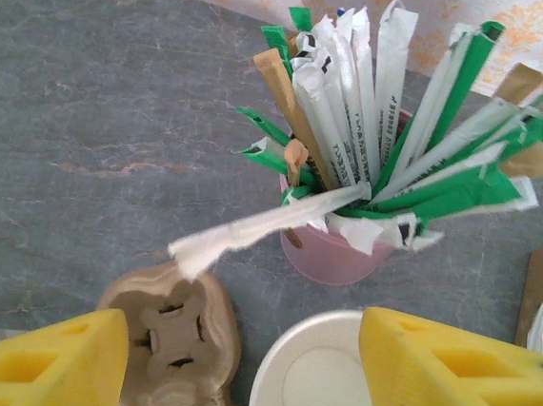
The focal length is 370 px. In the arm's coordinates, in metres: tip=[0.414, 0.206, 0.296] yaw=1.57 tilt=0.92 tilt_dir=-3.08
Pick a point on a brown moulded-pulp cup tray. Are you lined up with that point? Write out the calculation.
Brown moulded-pulp cup tray: at (184, 355)
Where the gripper would land if lowered straight down: (269, 358)
Offset right in the image ≈ -0.071 m
Offset up in the image ≈ 0.001 m
Image right, in the arm's axes = (cos(yaw), sin(yaw)) = (cos(1.57), sin(1.57)) = (0.001, 1.000)
Image up, in the arm's axes = (-sin(yaw), cos(yaw)) = (-1.000, 0.001)
Move = offset right × image right + offset up × image up = -0.071 × (0.001, 1.000) + 0.001 × (-1.000, 0.001) = (-0.001, -0.071) m
Goal = tip + move = (0.414, 0.206) + (-0.001, -0.071) = (0.413, 0.135) m
Distance to move = √((-0.001)² + (-0.071)²) = 0.071 m
Lined up (within 0.02 m)? 0.071 ≥ 0.02, so no
